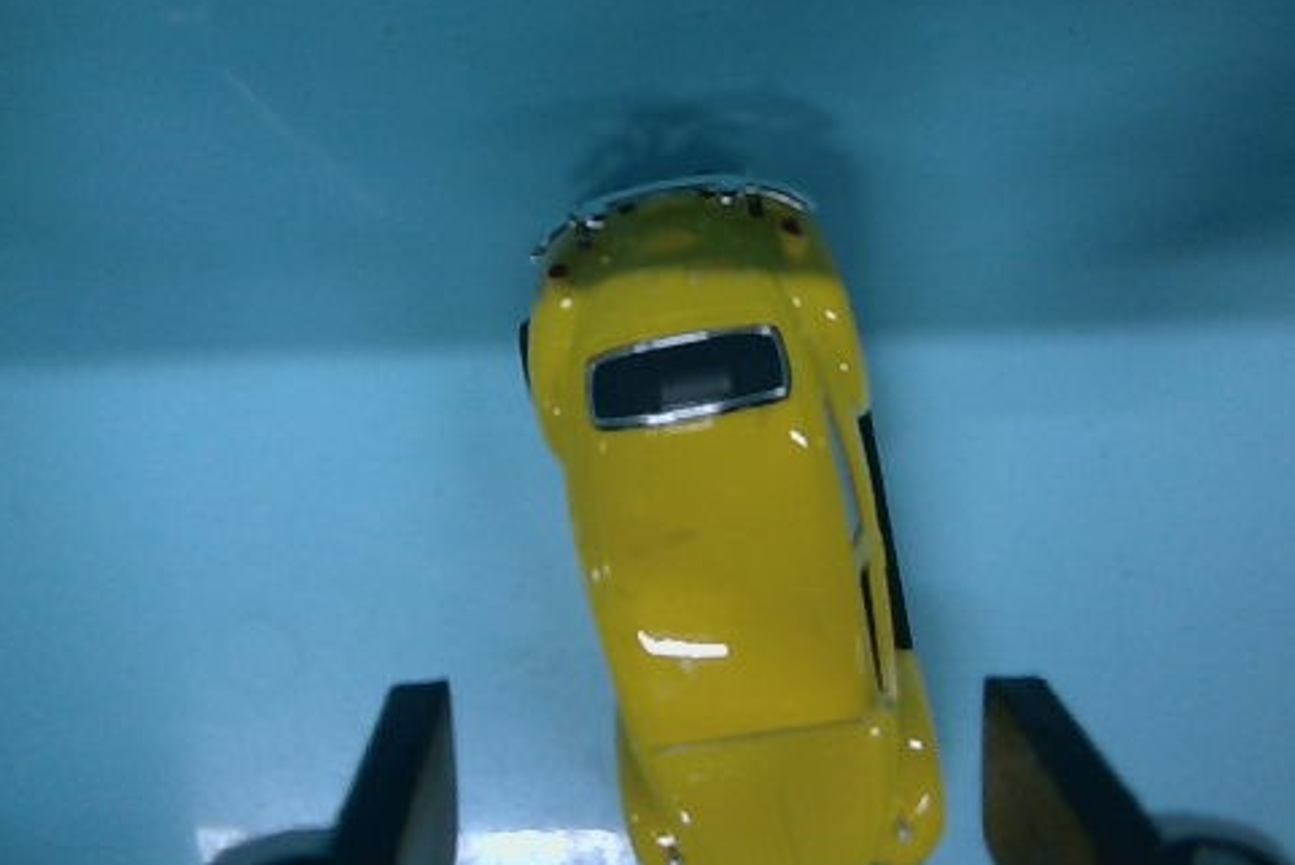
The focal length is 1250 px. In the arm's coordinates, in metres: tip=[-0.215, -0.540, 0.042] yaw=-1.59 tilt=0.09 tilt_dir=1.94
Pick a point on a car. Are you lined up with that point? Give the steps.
Car: pixel (730, 583)
Where the gripper would land: (714, 719)
Error right in the image ≈ 0.003 m
Error up in the image ≈ 0.019 m
Image right, in the arm's axes = (cos(yaw), sin(yaw)) = (cos(-1.59), sin(-1.59)) = (-0.019, -1.000)
Image up, in the arm's axes = (-sin(yaw), cos(yaw)) = (1.000, -0.019)
Move = error right × image right + error up × image up = 0.003 × (-0.019, -1.000) + 0.019 × (1.000, -0.019) = (0.019, -0.003) m
New position = tip + move = (-0.215, -0.540) + (0.019, -0.003) = (-0.196, -0.543) m
Length of the move = √(0.019² + (-0.003)²) = 0.019 m
Lined up (within 0.02 m)? 0.019 < 0.02, so yes
